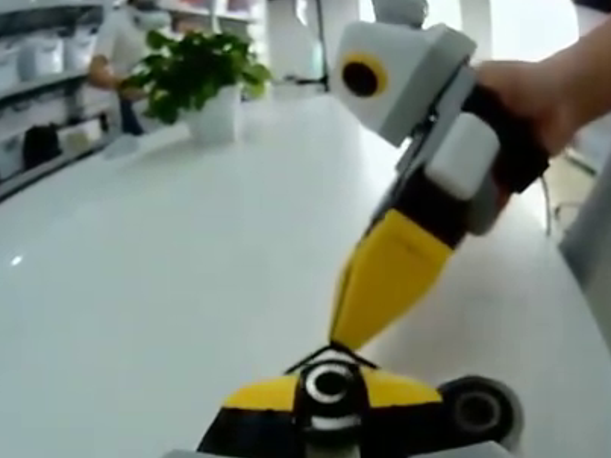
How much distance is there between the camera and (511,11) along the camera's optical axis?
3.251m

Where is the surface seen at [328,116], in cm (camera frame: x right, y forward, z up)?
(6.7, 94.4, 34.5)

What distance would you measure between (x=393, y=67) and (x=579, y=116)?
0.129 metres

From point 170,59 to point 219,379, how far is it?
0.696 m

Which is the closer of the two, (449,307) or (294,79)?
(449,307)

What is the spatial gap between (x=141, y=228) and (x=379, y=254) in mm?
309

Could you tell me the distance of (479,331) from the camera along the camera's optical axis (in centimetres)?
15.4

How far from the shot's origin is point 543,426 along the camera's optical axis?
0.303 ft

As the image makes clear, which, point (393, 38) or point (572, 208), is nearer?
point (393, 38)

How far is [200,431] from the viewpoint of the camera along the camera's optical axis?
120 mm

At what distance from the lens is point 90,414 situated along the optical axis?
122 millimetres

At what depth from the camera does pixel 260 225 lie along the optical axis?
0.303 metres

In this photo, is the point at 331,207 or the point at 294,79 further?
the point at 294,79

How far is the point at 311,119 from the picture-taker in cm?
92.6

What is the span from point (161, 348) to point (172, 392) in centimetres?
3.6

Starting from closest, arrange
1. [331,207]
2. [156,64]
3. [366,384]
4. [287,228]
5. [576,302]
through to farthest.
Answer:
1. [366,384]
2. [576,302]
3. [287,228]
4. [331,207]
5. [156,64]

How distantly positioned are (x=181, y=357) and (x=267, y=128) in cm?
76.1

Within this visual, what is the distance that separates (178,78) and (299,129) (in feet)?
1.042

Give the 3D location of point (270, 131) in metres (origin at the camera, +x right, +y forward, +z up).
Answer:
(-0.089, 0.781, 0.245)

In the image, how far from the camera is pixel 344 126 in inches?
29.07

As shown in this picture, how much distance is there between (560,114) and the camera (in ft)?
0.460

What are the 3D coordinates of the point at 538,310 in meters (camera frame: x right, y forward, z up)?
(0.143, 0.157, -0.051)

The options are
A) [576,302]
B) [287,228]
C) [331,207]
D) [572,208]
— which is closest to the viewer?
[576,302]
